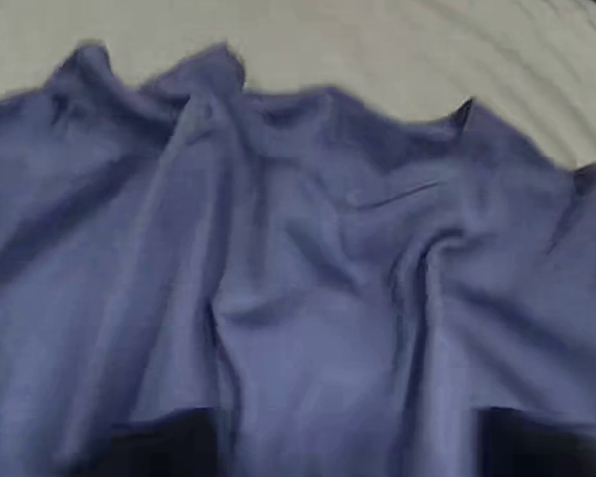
The point at (367, 178) is how far from the camera? Use a full sentence. From the lens, the point at (367, 178) is about 199 millimeters away.
The point at (474, 144) and the point at (367, 178): distance? Use a full sentence. The real-world distance between the point at (474, 144) and the point at (367, 178) is approximately 83 millimeters.
In this photo, does the point at (281, 260) lie less than 80 millimeters from the point the shot was taken from? No
Work out how far the point at (577, 276) is from the camera's viewpoint. Use a full sentence. Seen from the camera, the point at (577, 276) lies at a depth of 172 millimeters.
Between the point at (281, 260) and the point at (493, 103), what's the distance? Use a full sentence. A string stretched from the point at (281, 260) to the point at (493, 103) would measure 213 millimeters.
Could you estimate how far the point at (242, 176) is from the camera? Tell me briefly. The point at (242, 176) sits 188 millimeters from the camera.
How much is the distance from the point at (242, 176) to the point at (203, 328)? Use a full sentence. A straight line from the point at (242, 176) to the point at (203, 328) would be 79 millimeters long.
